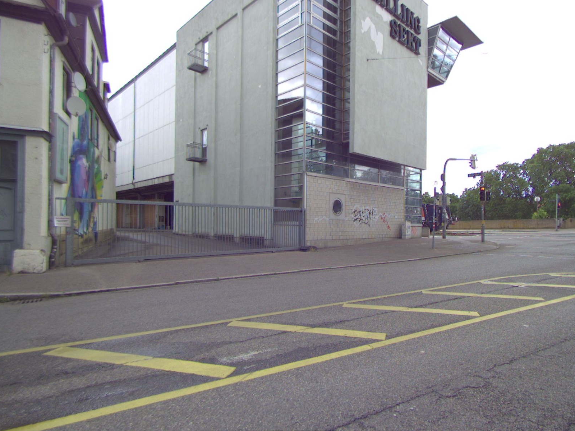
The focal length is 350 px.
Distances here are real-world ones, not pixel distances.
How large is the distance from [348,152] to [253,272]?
1189 cm

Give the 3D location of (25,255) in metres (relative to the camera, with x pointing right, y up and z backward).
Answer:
(-6.81, -1.01, -9.59)

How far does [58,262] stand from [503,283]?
39.0 feet

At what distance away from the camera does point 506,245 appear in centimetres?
1687

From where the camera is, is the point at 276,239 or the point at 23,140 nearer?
the point at 23,140

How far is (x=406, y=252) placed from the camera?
14779 mm

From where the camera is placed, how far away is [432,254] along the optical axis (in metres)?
14.6

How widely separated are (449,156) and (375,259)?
1722 centimetres

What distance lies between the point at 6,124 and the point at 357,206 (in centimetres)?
1593

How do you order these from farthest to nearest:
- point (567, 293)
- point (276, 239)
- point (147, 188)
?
point (147, 188) > point (276, 239) > point (567, 293)

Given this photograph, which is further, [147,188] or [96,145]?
[147,188]

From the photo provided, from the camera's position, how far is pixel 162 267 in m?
10.7

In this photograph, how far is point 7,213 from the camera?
9795mm

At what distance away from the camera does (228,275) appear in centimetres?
974

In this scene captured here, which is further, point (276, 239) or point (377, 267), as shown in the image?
point (276, 239)

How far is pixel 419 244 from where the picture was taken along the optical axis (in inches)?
700

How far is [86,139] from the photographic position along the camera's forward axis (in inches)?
625

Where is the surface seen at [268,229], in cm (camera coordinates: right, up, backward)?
(-99, -71, -1913)

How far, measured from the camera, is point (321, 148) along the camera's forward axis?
1852 cm

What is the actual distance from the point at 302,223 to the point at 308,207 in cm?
107

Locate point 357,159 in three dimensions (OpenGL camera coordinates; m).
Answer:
(4.09, 3.15, -20.44)

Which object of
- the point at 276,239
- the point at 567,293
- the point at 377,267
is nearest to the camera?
the point at 567,293

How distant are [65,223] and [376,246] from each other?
12661mm
